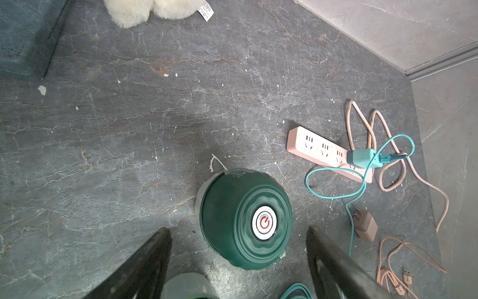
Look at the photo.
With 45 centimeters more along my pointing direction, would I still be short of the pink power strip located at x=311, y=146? No.
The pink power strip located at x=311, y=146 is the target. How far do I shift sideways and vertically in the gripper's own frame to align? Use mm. right 134, then down 56
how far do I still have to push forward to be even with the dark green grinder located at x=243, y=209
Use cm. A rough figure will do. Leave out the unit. 4
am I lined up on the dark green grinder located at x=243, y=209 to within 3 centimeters Yes.
